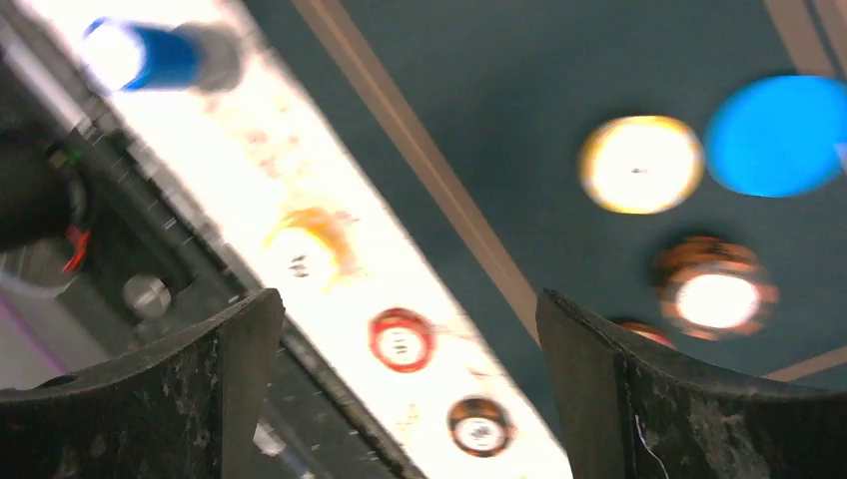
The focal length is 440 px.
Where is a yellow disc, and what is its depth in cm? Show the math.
Position in the image: (642, 152)
Edge pixels: (641, 116), (641, 214)
Apparent size = 214 - 116 = 98 px
Real size ≈ 4.2 cm
Depth = focal length * real size / apparent size = 440 * 4.2 / 98 = 18.9 cm
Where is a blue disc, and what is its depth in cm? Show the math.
Position in the image: (774, 137)
Edge pixels: (775, 77), (775, 197)
Apparent size = 197 - 77 = 120 px
Real size ≈ 5.0 cm
Depth = focal length * real size / apparent size = 440 * 5.0 / 120 = 18.3 cm
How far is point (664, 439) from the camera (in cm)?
6.9
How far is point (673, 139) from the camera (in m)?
0.179
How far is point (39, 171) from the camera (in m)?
0.235
